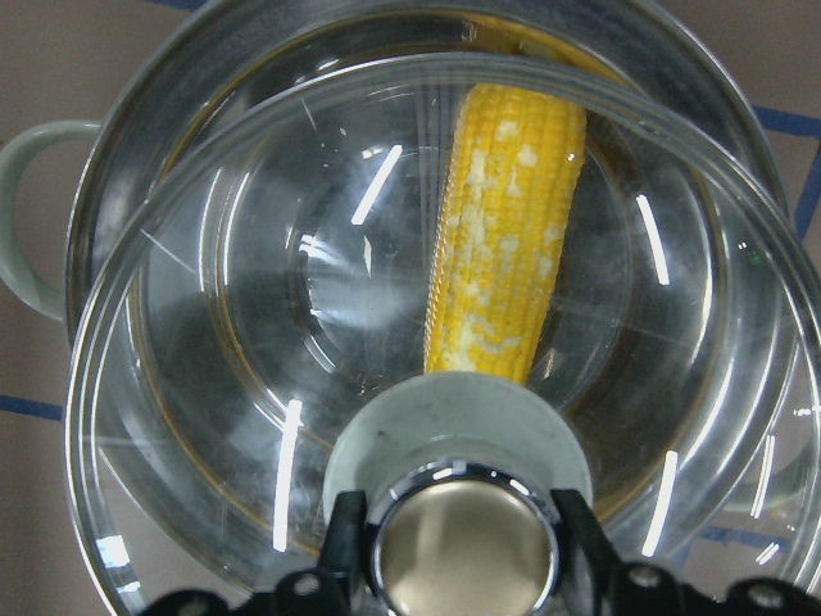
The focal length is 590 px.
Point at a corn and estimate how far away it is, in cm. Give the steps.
Pixel: (517, 157)
Edge pixels: (437, 223), (561, 247)
Size in the image = √((561 - 437)² + (247 - 223)²) = 126 px
True size ≈ 5.0 cm
Distance from the camera = focal length · true size / size in the image = 590 · 5.0 / 126 = 23.4 cm
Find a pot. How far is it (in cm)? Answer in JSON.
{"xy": [240, 51], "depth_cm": 18.0}
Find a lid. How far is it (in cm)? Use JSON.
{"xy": [258, 307], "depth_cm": 27.5}
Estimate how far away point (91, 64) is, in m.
0.302
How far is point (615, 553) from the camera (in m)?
0.123
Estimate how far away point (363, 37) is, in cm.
18.7
